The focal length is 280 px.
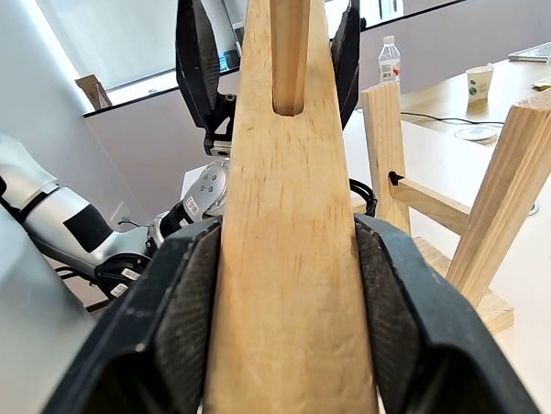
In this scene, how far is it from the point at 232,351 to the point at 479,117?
0.92 m

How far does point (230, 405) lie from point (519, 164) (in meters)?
0.19

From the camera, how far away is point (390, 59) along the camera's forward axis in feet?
3.13

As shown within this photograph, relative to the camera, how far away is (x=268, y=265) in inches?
3.29

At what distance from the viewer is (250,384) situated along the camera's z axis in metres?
0.07

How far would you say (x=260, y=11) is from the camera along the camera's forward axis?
14.4cm

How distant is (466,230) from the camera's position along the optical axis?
0.21m

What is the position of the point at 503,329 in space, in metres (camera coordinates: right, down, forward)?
(0.235, 0.126, 0.277)

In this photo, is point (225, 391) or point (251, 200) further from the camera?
point (251, 200)

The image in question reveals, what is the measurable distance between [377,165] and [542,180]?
5.95 inches

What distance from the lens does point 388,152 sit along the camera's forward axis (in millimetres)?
303

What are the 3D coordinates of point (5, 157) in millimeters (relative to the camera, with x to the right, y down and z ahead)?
(-291, -53, 306)

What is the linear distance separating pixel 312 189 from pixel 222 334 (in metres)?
0.05

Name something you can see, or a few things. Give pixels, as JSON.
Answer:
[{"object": "crossbar", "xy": [429, 205]}]

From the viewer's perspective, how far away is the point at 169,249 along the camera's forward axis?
71 mm

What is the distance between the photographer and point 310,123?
110 mm

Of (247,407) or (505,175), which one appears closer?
(247,407)

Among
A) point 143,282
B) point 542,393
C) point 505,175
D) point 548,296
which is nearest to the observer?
point 143,282
